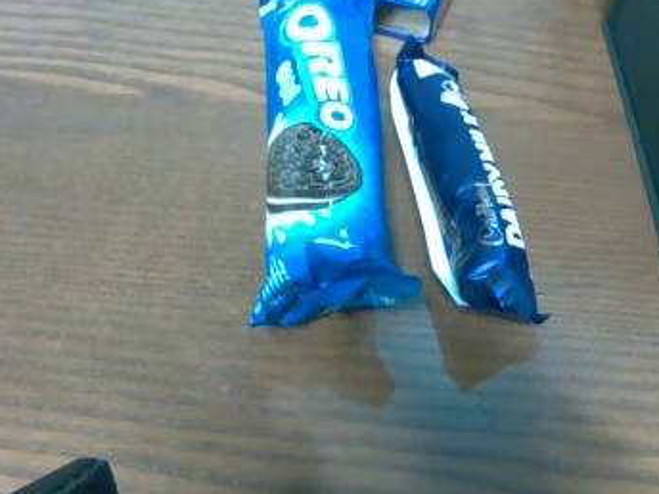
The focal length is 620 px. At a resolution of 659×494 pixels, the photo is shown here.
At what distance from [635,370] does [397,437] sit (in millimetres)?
93

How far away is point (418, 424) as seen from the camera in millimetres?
207

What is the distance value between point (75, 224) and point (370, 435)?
14.4 centimetres

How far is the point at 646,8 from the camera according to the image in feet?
0.967

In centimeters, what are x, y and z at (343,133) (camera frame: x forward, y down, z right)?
(23.2, -4.2, 0.6)

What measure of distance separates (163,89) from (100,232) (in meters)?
0.087

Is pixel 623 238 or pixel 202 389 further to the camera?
pixel 623 238

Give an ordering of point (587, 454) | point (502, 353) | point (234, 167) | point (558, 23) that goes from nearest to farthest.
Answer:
point (587, 454) → point (502, 353) → point (234, 167) → point (558, 23)

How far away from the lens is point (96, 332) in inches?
9.03

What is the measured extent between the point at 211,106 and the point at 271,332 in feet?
0.408

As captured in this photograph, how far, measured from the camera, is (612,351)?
8.71 inches

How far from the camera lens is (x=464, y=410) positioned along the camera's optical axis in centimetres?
20.9

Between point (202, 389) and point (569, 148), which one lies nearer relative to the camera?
point (202, 389)

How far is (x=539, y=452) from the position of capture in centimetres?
19.9

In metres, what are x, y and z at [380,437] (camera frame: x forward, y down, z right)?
(0.204, 0.063, 0.017)

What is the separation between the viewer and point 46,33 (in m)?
0.332

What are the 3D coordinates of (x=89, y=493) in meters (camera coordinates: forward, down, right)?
(0.090, 0.035, -0.034)

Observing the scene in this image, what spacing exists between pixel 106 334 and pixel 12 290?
1.63 inches

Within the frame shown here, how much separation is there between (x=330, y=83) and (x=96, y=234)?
0.358 ft

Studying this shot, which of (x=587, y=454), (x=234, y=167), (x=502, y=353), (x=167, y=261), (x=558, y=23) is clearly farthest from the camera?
(x=558, y=23)

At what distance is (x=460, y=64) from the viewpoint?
12.68 inches

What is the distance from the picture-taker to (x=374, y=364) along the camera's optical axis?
0.220 meters

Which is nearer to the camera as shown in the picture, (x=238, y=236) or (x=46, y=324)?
(x=46, y=324)
